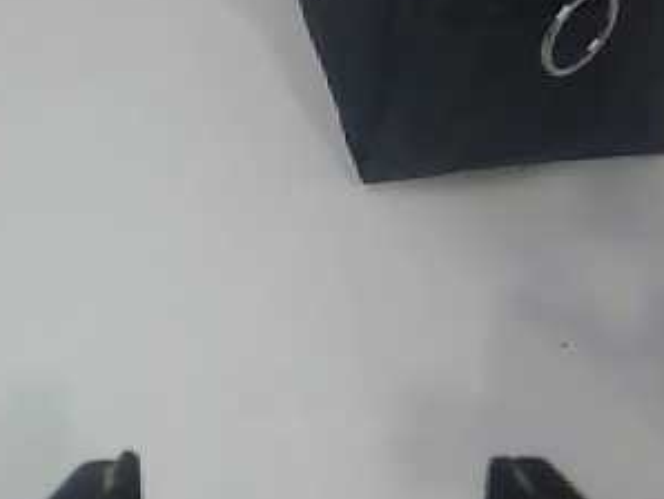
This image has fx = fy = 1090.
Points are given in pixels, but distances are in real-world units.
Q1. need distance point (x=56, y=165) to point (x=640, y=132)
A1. About 0.203 meters, straight-line.

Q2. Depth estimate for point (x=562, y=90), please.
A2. The camera is 0.365 meters from point (x=562, y=90).

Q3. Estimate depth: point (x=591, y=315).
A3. I'd say 0.360 meters.

